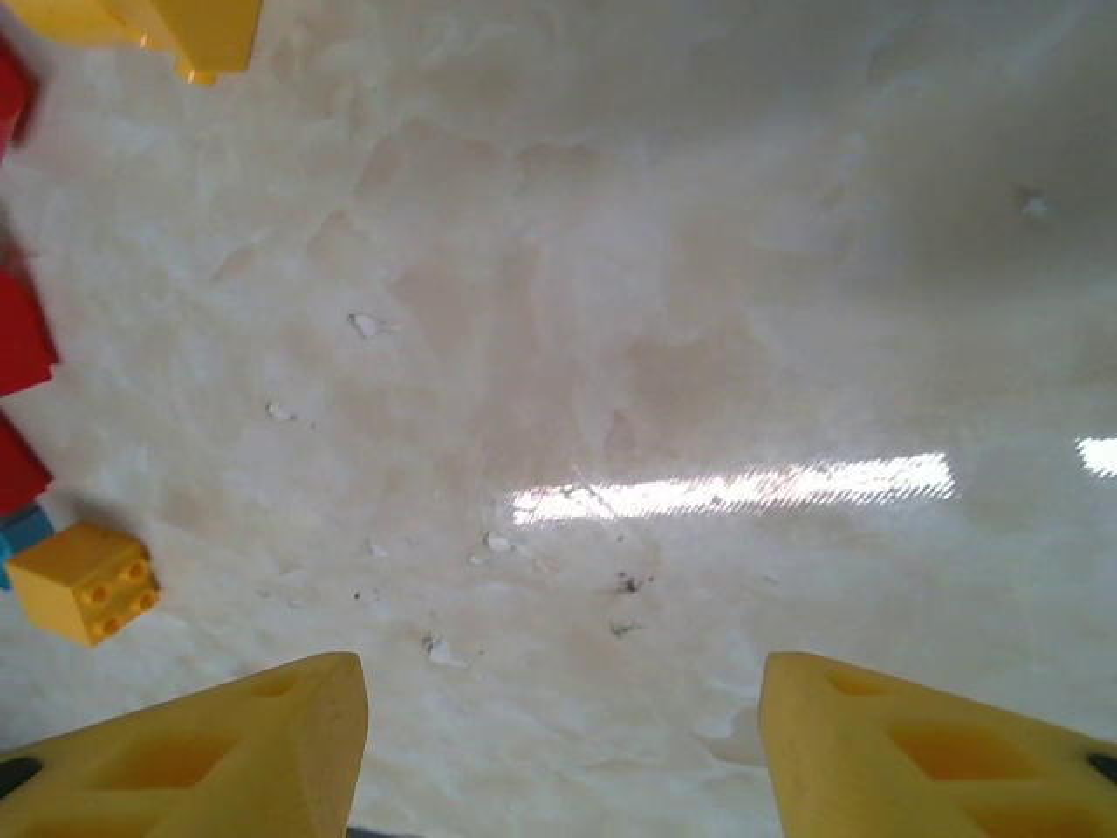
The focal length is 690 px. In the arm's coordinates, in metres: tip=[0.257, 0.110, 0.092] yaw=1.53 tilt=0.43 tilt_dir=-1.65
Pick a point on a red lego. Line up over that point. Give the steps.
Red lego: pixel (25, 479)
Spot straight below the gripper: (707, 439)
Offset right in the picture ~ -0.275 m
Offset up in the picture ~ -0.066 m
Picture right, in the arm's axes = (cos(yaw), sin(yaw)) = (cos(1.53), sin(1.53)) = (0.041, 0.999)
Picture up, in the arm's axes = (-sin(yaw), cos(yaw)) = (-0.999, 0.041)
Move = offset right * picture right + offset up * picture up = -0.275 * (0.041, 0.999) + (-0.066) * (-0.999, 0.041) = (0.055, -0.277) m
Target = tip + move = (0.257, 0.110) + (0.055, -0.277) = (0.312, -0.167) m
Distance to move = sqrt(0.055**2 + (-0.277)**2) = 0.282 m
Lined up before moving (within 0.02 m)? 0.282 >= 0.02, so no
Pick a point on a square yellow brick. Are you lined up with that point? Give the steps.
Square yellow brick: pixel (82, 583)
Spot straight below the gripper: (707, 439)
Offset right in the picture ~ -0.225 m
Offset up in the picture ~ -0.092 m
Picture right, in the arm's axes = (cos(yaw), sin(yaw)) = (cos(1.53), sin(1.53)) = (0.041, 0.999)
Picture up, in the arm's axes = (-sin(yaw), cos(yaw)) = (-0.999, 0.041)
Move = offset right * picture right + offset up * picture up = -0.225 * (0.041, 0.999) + (-0.092) * (-0.999, 0.041) = (0.083, -0.229) m
Target = tip + move = (0.257, 0.110) + (0.083, -0.229) = (0.340, -0.119) m
Distance to move = sqrt(0.083**2 + (-0.229)**2) = 0.244 m
Lined up (within 0.02 m)? 0.244 >= 0.02, so no
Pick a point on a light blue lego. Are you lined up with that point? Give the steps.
Light blue lego: pixel (25, 528)
Spot straight below the gripper: (707, 439)
Offset right in the picture ~ -0.288 m
Offset up in the picture ~ -0.093 m
Picture right, in the arm's axes = (cos(yaw), sin(yaw)) = (cos(1.53), sin(1.53)) = (0.041, 0.999)
Picture up, in the arm's axes = (-sin(yaw), cos(yaw)) = (-0.999, 0.041)
Move = offset right * picture right + offset up * picture up = -0.288 * (0.041, 0.999) + (-0.093) * (-0.999, 0.041) = (0.081, -0.292) m
Target = tip + move = (0.257, 0.110) + (0.081, -0.292) = (0.338, -0.182) m
Distance to move = sqrt(0.081**2 + (-0.292)**2) = 0.303 m
Lined up (within 0.02 m)? 0.303 >= 0.02, so no
